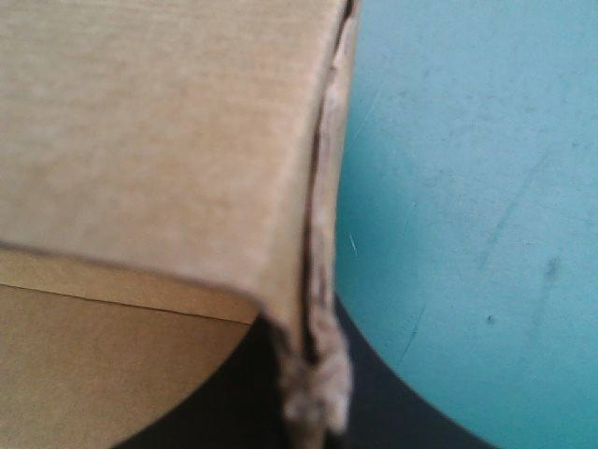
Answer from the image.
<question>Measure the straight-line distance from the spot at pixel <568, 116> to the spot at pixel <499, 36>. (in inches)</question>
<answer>1.9</answer>
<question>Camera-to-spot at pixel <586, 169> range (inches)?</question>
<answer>8.4</answer>
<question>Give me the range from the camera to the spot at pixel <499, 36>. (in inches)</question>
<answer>8.4</answer>
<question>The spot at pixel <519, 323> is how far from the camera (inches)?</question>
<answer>8.8</answer>
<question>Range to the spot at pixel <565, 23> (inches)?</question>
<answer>8.2</answer>
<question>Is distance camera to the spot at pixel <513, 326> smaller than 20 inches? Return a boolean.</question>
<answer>True</answer>
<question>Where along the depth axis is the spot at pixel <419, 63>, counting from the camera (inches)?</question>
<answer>8.6</answer>
